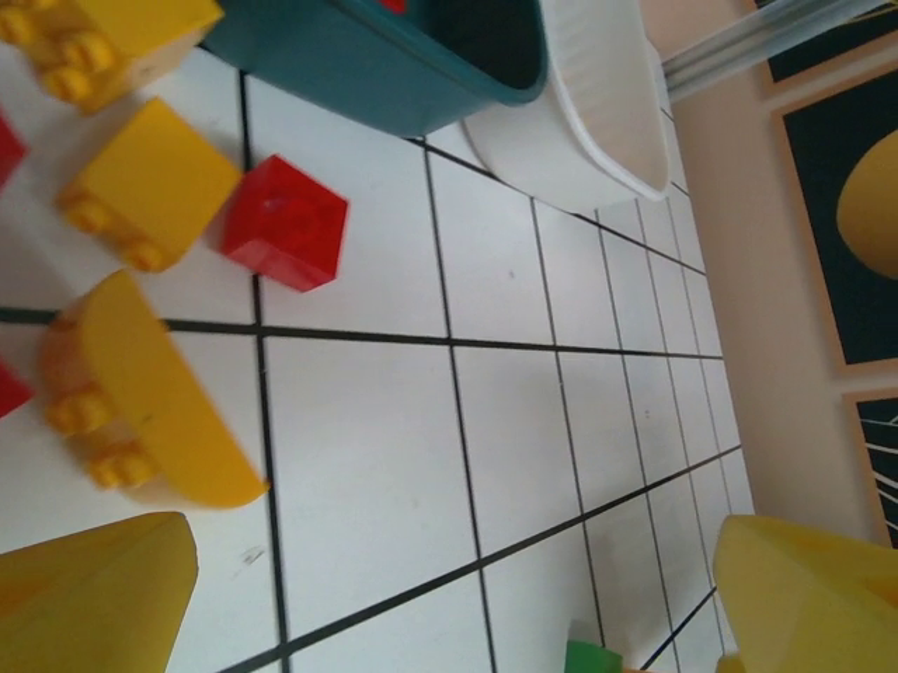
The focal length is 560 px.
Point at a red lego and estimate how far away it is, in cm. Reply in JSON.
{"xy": [285, 227], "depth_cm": 17.4}
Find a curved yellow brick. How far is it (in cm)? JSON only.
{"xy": [107, 347], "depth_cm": 12.0}
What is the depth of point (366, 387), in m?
0.215
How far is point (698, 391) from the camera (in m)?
0.537
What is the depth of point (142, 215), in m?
0.147
